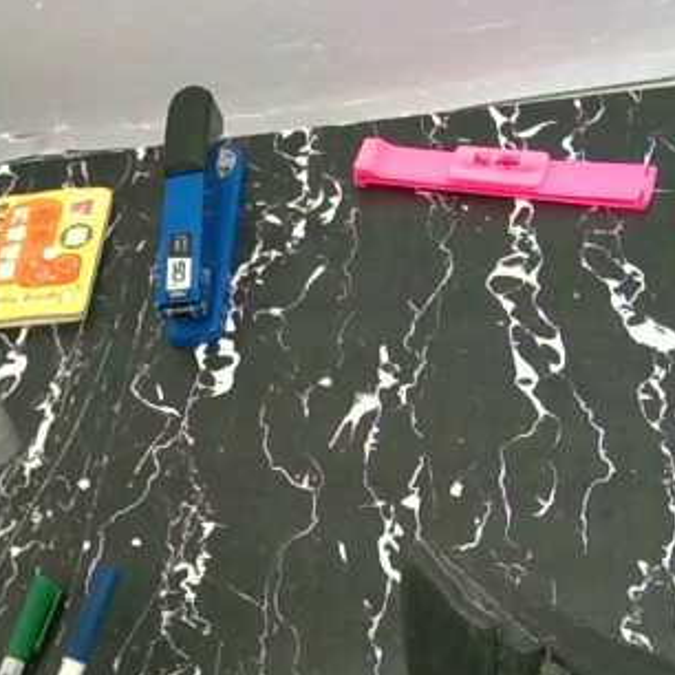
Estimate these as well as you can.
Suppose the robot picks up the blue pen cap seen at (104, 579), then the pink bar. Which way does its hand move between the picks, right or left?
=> right
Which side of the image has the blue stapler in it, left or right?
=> left
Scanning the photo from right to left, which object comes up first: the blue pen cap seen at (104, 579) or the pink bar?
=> the pink bar
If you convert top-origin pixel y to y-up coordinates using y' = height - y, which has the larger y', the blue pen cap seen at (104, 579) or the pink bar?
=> the pink bar
